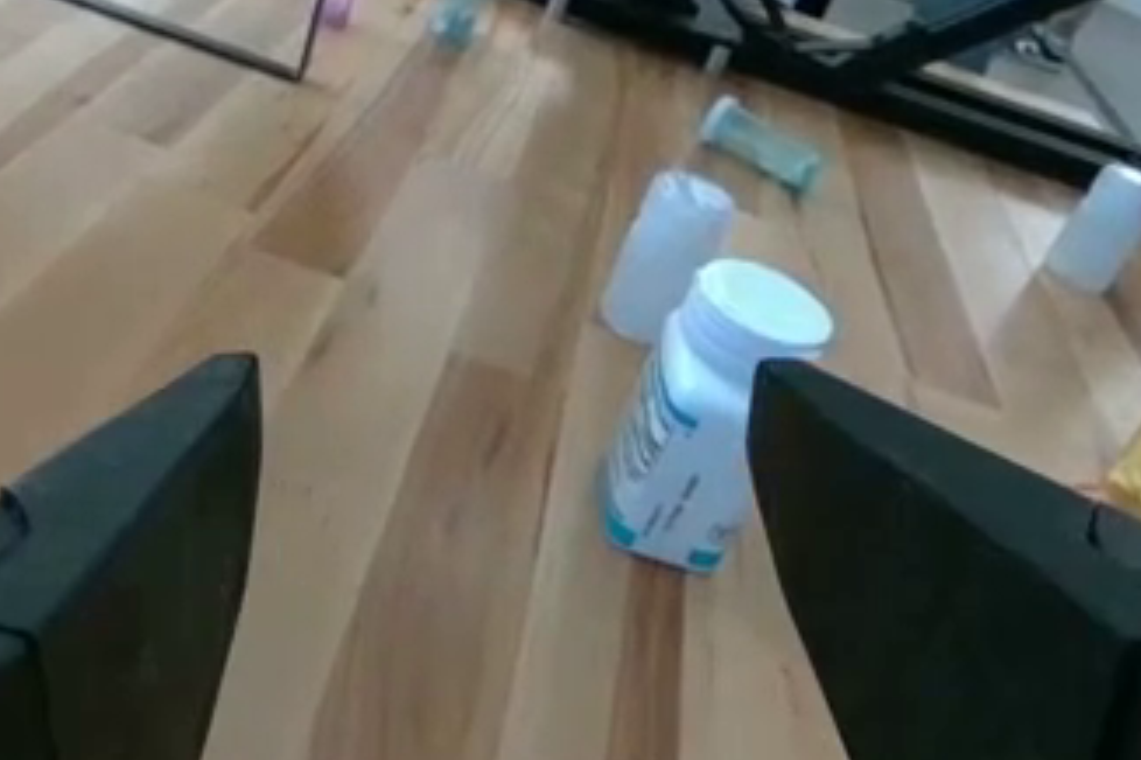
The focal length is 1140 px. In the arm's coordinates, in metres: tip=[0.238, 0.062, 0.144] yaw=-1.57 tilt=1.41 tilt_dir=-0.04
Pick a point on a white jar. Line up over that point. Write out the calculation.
White jar: at (747, 316)
Spot straight below the gripper: below the picture
Gap right in the picture ≈ 0.099 m
Gap up in the picture ≈ 0.165 m
Picture right, in the arm's axes = (cos(yaw), sin(yaw)) = (cos(-1.57), sin(-1.57)) = (0.001, -1.000)
Picture up, in the arm's axes = (-sin(yaw), cos(yaw)) = (1.000, 0.001)
Move = gap right × picture right + gap up × picture up = 0.099 × (0.001, -1.000) + 0.165 × (1.000, 0.001) = (0.165, -0.099) m
New position = tip + move = (0.238, 0.062) + (0.165, -0.099) = (0.403, -0.037) m
Length of the move = √(0.165² + (-0.099)²) = 0.192 m
Lined up before moving (within 0.02 m)? 0.192 ≥ 0.02, so no
